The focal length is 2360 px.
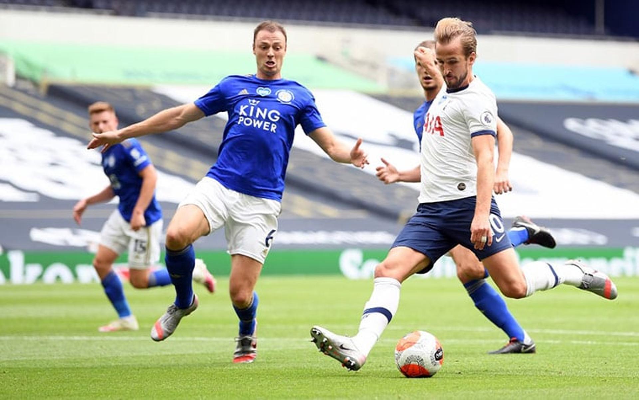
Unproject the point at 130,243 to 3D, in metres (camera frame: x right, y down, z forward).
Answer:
(-1.94, 0.45, 24.28)

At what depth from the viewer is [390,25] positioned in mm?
69687

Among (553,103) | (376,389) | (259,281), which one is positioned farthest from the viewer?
(553,103)

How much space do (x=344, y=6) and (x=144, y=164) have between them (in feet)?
160

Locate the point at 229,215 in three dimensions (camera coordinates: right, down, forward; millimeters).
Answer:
(-622, 107, 16344)

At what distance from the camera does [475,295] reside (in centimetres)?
1806

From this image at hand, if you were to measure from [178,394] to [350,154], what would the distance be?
3.63 meters

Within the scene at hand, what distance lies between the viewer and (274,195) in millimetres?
16609

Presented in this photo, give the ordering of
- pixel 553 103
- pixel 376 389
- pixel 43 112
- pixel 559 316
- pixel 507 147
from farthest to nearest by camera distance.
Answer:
pixel 553 103, pixel 43 112, pixel 559 316, pixel 507 147, pixel 376 389

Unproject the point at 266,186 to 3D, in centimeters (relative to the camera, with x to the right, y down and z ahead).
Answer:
(-37, -10, 1653)

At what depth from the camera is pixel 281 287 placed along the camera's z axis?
40.6 meters

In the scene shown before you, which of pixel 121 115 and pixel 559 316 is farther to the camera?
pixel 121 115

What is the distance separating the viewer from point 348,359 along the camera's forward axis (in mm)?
13383

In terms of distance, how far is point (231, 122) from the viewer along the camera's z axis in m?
16.5

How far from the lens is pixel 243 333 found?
677 inches

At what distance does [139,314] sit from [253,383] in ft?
51.5

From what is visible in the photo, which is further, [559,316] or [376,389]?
[559,316]

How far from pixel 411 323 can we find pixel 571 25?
5179 centimetres

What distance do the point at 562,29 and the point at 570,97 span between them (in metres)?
5.44

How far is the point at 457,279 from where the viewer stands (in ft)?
160

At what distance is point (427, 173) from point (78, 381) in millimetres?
2593

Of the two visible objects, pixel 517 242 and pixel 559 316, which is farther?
pixel 559 316

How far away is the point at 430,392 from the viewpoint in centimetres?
1267
